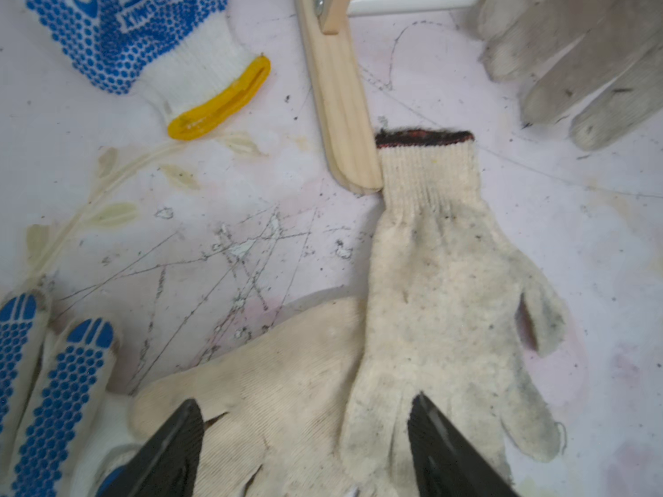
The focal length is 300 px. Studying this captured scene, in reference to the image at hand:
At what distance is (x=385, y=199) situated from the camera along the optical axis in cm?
19.6

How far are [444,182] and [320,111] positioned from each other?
9.0cm

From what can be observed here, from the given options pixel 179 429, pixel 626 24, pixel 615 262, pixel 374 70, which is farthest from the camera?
pixel 615 262

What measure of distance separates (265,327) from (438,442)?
0.12 metres

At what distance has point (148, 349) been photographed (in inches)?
6.48

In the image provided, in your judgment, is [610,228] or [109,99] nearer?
[109,99]

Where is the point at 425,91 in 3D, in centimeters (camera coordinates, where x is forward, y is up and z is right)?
(21.4, 10.3, 6.4)

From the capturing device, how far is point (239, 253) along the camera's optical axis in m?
0.18

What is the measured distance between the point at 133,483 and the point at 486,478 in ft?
0.24

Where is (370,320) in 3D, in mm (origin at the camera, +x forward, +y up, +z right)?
(178, -39, 22)

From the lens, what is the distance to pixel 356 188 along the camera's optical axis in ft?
0.62

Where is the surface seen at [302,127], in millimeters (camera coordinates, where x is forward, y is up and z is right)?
(195, 75, -20)

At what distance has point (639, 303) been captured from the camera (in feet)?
0.76

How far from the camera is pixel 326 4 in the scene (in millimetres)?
175

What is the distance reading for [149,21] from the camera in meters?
0.18

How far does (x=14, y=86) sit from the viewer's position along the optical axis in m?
0.16

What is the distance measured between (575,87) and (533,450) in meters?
0.21

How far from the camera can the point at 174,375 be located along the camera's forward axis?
0.523 feet

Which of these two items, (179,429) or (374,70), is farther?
(374,70)

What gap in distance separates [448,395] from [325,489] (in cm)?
8.9

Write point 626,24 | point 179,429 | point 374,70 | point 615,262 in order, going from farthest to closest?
point 615,262 → point 374,70 → point 626,24 → point 179,429

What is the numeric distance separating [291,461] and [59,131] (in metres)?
0.23
